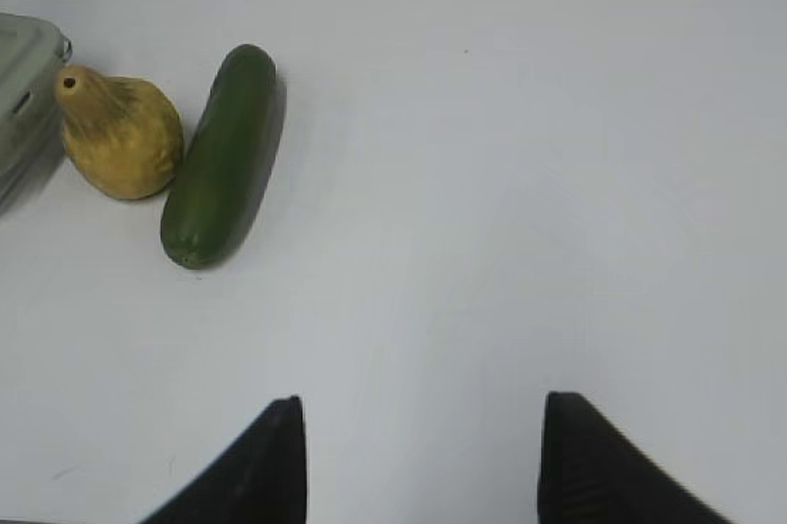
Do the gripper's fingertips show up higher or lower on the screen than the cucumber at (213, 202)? lower
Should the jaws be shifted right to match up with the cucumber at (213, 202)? no
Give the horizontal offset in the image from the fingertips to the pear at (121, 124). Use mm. 163 mm to the left
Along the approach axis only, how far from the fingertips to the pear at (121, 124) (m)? 0.304 m
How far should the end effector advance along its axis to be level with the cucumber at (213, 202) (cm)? 28.2 cm
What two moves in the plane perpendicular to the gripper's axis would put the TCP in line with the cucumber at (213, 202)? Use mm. 112 mm to the left and 41 mm down
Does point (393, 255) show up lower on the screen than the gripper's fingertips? no
